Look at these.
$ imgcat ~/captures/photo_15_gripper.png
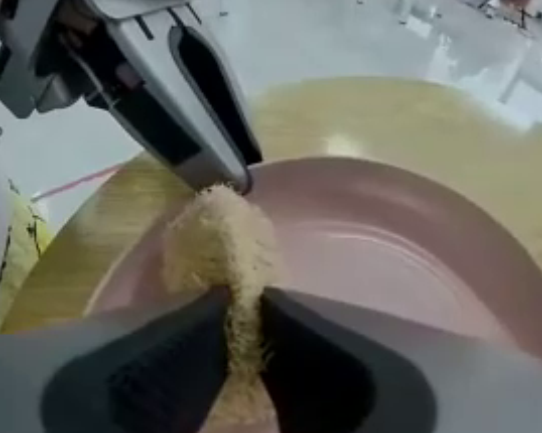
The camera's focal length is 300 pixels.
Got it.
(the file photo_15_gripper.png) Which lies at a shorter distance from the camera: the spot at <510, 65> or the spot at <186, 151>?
spot at <186, 151>
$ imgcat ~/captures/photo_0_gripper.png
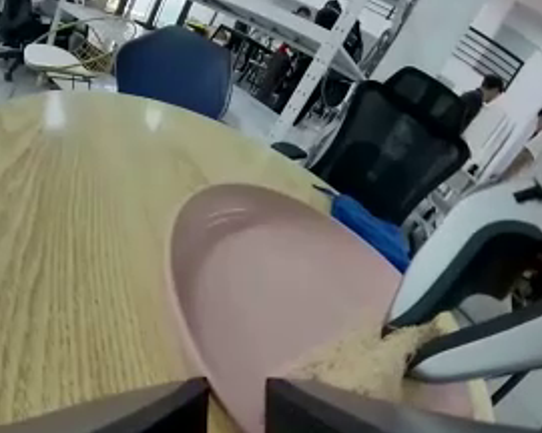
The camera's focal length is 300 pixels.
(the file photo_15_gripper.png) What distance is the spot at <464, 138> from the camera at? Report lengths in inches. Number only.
10.0
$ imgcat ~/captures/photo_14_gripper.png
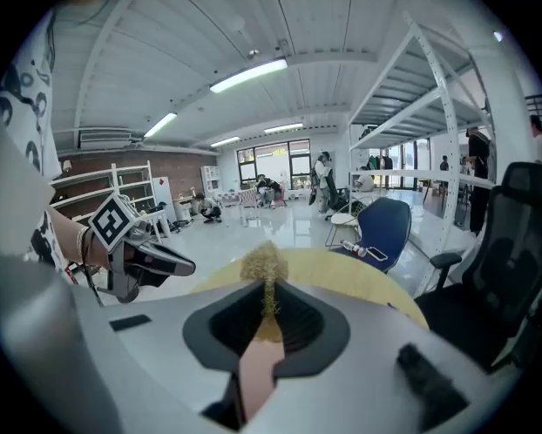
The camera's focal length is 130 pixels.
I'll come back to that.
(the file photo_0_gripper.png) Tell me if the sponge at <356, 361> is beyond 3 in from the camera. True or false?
true
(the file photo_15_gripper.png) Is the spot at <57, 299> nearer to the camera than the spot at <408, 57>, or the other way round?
spot at <57, 299>
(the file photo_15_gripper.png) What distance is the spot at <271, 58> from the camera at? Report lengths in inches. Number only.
67.6
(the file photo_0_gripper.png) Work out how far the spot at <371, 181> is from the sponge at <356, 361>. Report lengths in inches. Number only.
48.1
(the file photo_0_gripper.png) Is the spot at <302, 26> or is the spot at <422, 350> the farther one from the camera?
spot at <302, 26>
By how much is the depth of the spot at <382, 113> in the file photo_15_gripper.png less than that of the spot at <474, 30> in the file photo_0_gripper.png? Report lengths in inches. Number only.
204.1
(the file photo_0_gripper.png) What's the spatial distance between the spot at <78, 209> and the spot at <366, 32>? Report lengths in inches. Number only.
292.8
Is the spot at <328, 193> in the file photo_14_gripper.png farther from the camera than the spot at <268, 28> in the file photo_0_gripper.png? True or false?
true
